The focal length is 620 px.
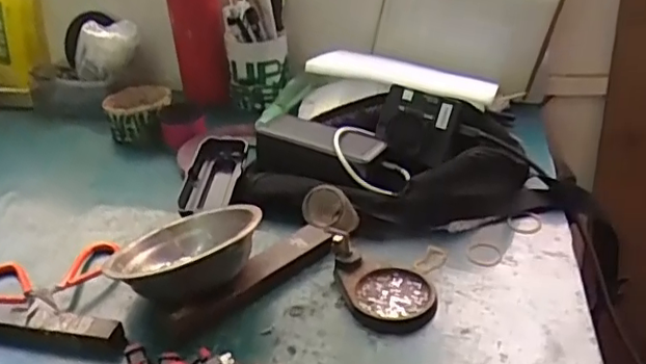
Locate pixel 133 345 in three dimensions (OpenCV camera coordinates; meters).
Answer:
(-0.137, 0.118, 0.449)

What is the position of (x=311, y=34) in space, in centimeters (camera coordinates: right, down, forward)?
(-1.7, -20.7, 87.5)

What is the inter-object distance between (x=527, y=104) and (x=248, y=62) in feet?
1.132

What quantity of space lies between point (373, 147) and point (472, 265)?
0.154 meters

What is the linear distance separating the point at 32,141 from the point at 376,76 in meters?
0.485

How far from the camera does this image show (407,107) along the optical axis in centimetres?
63.5

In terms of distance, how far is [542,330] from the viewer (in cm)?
45.6

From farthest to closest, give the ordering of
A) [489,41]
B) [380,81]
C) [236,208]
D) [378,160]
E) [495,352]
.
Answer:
1. [489,41]
2. [380,81]
3. [378,160]
4. [236,208]
5. [495,352]

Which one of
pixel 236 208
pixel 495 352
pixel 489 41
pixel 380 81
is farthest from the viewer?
pixel 489 41

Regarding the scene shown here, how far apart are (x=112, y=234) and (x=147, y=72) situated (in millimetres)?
375

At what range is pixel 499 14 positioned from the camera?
0.747m

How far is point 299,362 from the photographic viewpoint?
0.447 m

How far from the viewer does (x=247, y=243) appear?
1.647ft

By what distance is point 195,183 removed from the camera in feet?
2.038

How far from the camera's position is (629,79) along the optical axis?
737mm

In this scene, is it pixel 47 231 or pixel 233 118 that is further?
pixel 233 118

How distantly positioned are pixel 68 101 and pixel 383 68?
431 mm

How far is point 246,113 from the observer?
81.9 centimetres

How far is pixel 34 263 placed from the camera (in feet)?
1.892

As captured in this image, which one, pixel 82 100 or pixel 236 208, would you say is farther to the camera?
pixel 82 100

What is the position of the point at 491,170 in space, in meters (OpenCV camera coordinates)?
(0.156, -0.011, 0.574)

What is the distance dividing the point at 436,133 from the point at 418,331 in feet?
0.762

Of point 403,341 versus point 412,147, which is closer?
point 403,341
